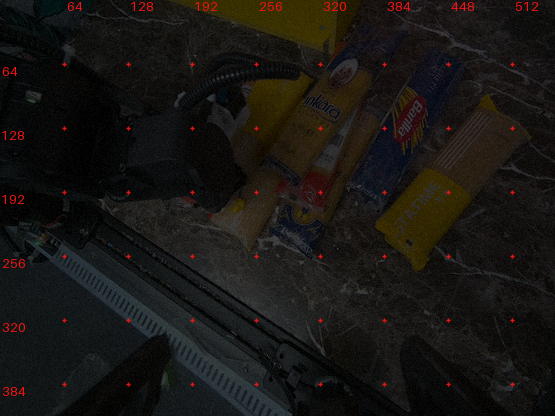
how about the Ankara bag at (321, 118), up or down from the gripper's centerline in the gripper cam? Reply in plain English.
Go up.
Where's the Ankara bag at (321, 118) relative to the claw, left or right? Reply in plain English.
right
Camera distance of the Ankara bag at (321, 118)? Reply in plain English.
Its depth is about 346 mm.
